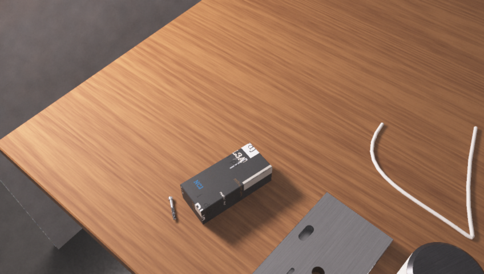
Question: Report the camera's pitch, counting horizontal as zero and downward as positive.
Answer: 52°

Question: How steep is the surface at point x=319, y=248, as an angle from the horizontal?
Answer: 0°

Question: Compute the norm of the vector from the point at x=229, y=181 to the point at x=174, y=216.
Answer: 3 inches

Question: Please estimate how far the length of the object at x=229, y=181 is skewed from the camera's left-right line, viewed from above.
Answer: 36°

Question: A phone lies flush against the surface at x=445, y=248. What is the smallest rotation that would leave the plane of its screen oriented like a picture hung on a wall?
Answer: 90°

